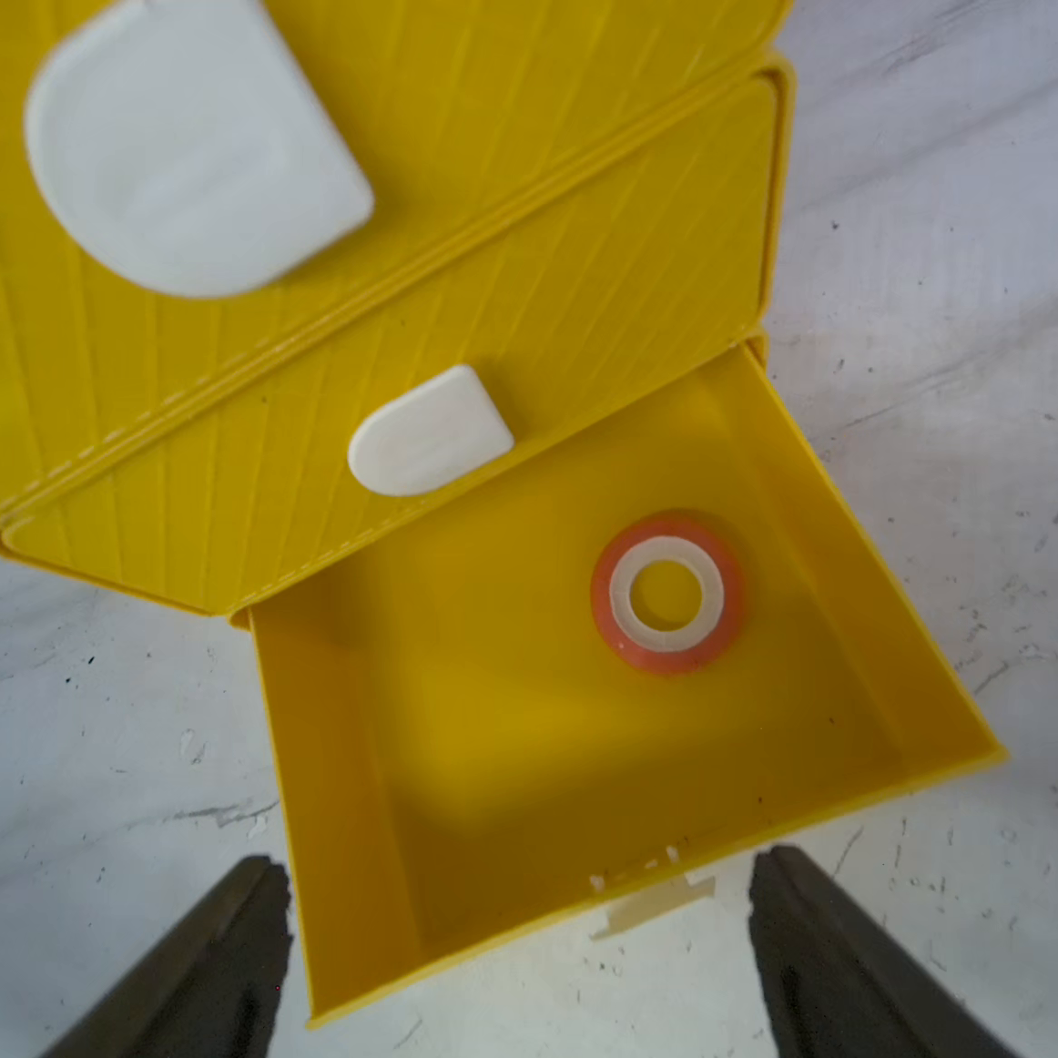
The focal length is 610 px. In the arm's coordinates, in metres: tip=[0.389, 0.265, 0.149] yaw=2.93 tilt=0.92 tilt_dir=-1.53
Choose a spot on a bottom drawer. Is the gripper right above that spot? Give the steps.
Bottom drawer: at (508, 776)
Where the gripper would land: (633, 853)
Error right in the image ≈ -0.044 m
Error up in the image ≈ 0.023 m
Image right, in the arm's axes = (cos(yaw), sin(yaw)) = (cos(2.93), sin(2.93)) = (-0.978, 0.210)
Image up, in the arm's axes = (-sin(yaw), cos(yaw)) = (-0.210, -0.978)
Move = error right × image right + error up × image up = -0.044 × (-0.978, 0.210) + 0.023 × (-0.210, -0.978) = (0.038, -0.032) m
New position = tip + move = (0.389, 0.265) + (0.038, -0.032) = (0.427, 0.233) m
Distance to move = √(0.038² + (-0.032)²) = 0.050 m
Lined up (within 0.02 m)? 0.050 ≥ 0.02, so no
